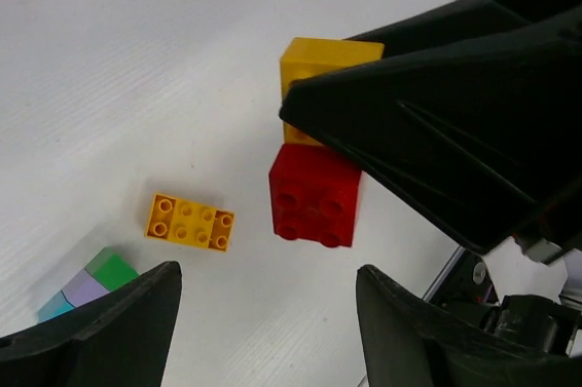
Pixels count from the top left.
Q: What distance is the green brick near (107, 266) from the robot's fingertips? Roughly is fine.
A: The distance from the fingertips to the green brick near (107, 266) is 0.14 m.
